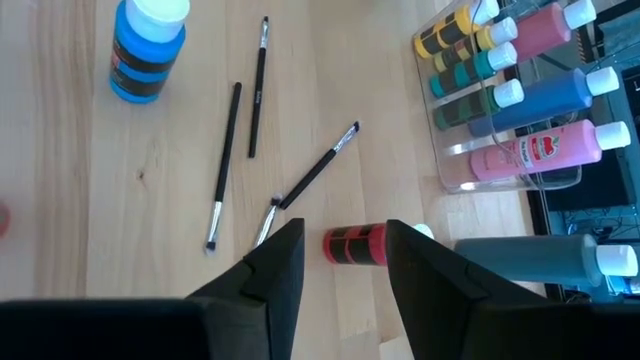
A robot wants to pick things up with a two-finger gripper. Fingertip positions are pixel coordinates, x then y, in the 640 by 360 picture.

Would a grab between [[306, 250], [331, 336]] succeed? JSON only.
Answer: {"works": false, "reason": "misses"}

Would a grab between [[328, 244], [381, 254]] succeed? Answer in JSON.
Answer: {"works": true}

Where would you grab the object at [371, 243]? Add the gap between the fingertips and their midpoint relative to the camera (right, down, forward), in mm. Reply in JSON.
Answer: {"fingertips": [[345, 280], [360, 207]], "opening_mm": 62, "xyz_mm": [28, 53, 269]}

